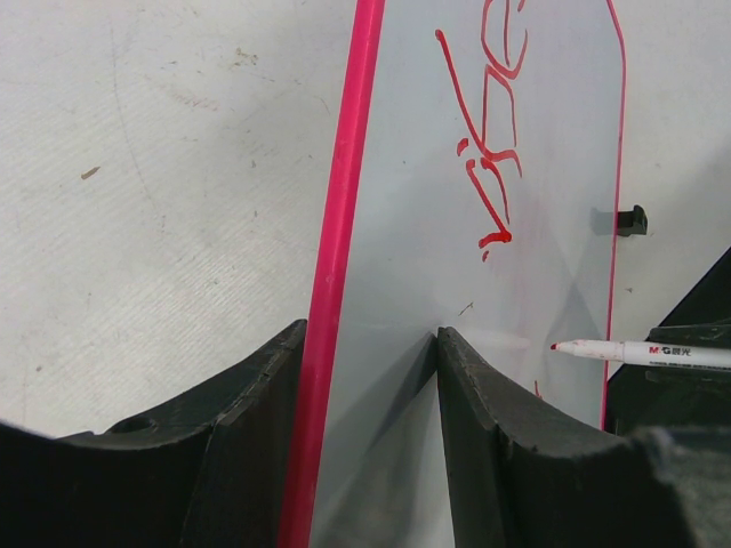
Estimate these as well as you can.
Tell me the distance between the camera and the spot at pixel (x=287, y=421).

4.7 inches

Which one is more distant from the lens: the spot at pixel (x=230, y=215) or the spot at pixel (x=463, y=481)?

the spot at pixel (x=230, y=215)

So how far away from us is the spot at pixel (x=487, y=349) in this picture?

7.0 inches

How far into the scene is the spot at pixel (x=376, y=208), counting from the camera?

5.1 inches

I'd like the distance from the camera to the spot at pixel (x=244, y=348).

12.6 inches

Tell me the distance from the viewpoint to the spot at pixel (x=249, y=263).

12.8 inches

